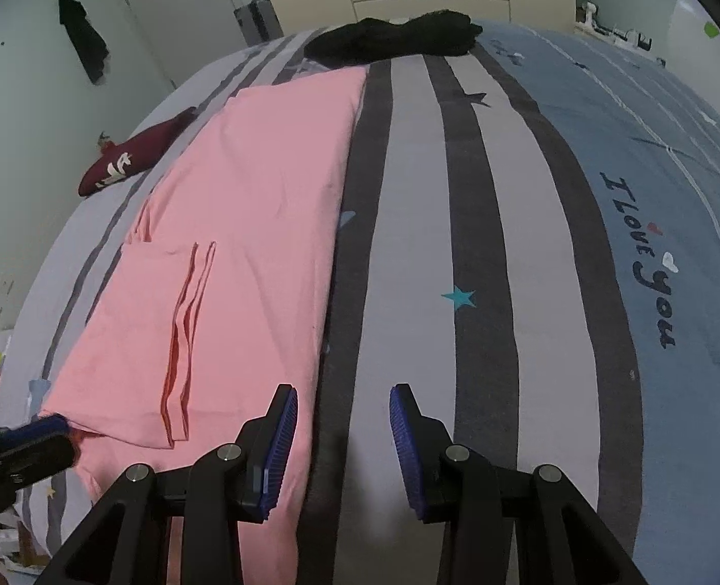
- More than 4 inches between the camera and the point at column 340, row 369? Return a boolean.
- True
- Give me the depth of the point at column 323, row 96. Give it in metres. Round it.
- About 0.40 metres
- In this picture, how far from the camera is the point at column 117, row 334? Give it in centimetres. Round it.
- About 23 centimetres
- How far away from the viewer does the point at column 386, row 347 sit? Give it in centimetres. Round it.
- About 19 centimetres
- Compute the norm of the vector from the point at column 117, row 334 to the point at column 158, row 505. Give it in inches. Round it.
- About 10 inches
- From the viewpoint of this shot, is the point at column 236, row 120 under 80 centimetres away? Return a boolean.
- True
